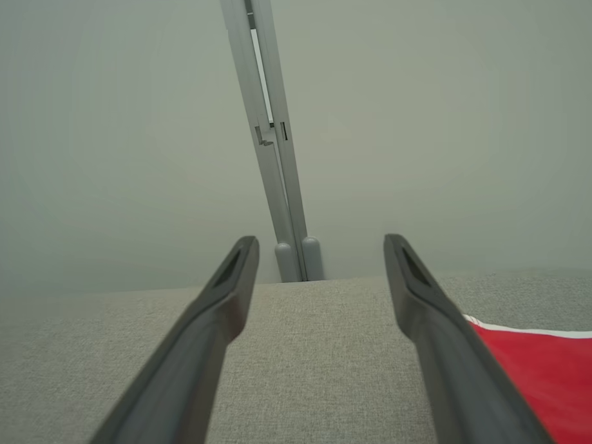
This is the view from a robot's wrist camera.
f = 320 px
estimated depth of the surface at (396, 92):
0.530 meters
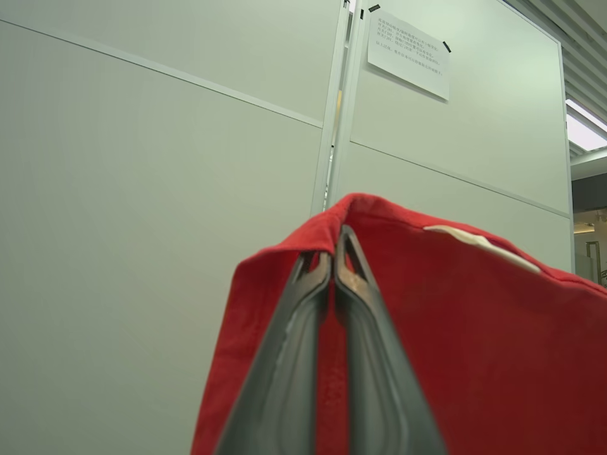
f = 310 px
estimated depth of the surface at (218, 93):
0.637 meters
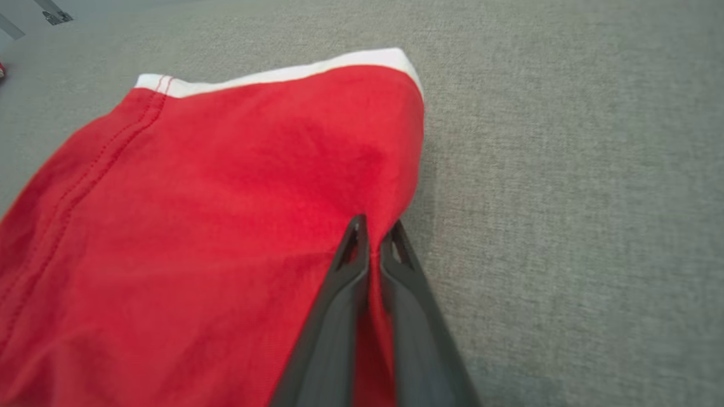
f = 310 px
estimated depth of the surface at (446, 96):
0.159 meters
